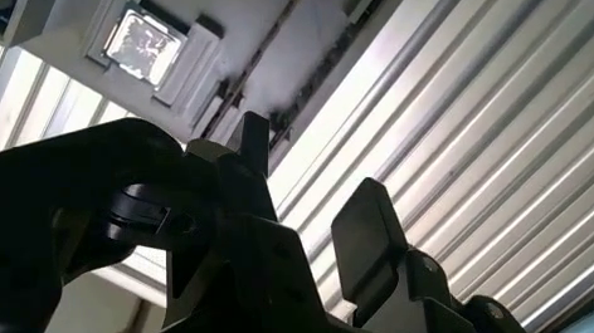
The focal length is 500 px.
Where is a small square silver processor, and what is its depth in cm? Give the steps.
Position in the image: (145, 45)
Opposite edges: (115, 29), (172, 63)
Size in the image = √((172 - 115)² + (63 - 29)²) = 66 px
True size ≈ 3.5 cm
Distance = focal length × true size / size in the image = 500 × 3.5 / 66 = 26.5 cm
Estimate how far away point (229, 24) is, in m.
0.279
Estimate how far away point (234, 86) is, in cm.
28.9
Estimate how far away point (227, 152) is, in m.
0.125
